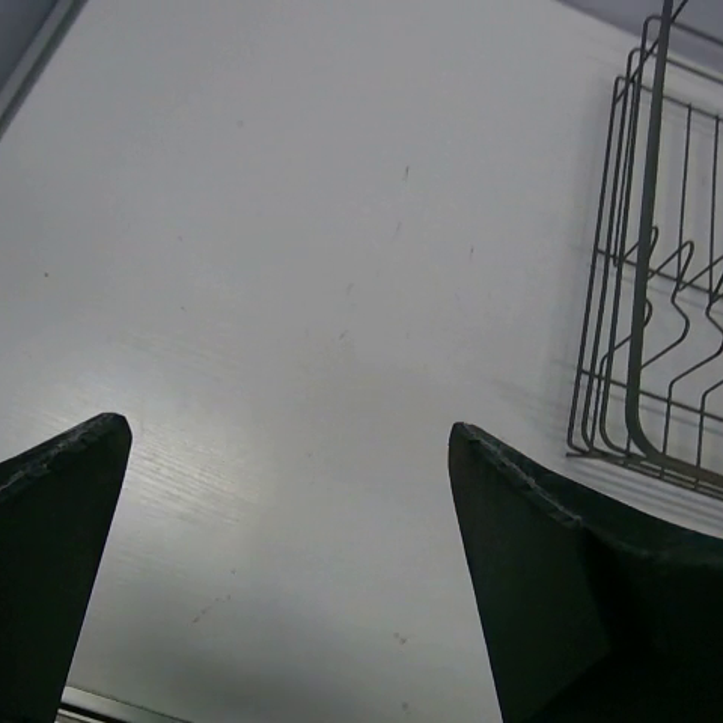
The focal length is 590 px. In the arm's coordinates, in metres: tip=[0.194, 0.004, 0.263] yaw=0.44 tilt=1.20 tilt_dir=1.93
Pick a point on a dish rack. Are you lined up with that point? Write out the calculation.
Dish rack: pixel (681, 390)
Where the gripper would land if it went straight down: (222, 509)
Offset right in the picture ≈ 0.362 m
Offset up in the picture ≈ 0.100 m
Picture right, in the arm's axes = (cos(yaw), sin(yaw)) = (cos(0.44), sin(0.44)) = (0.905, 0.426)
Picture up, in the arm's axes = (-sin(yaw), cos(yaw)) = (-0.426, 0.905)
Move = offset right * picture right + offset up * picture up = 0.362 * (0.905, 0.426) + 0.100 * (-0.426, 0.905) = (0.285, 0.245) m
Target = tip + move = (0.194, 0.004) + (0.285, 0.245) = (0.479, 0.249) m
Distance to move = sqrt(0.285^2 + 0.245^2) = 0.376 m
Lined up (within 0.02 m)? 0.376 >= 0.02, so no
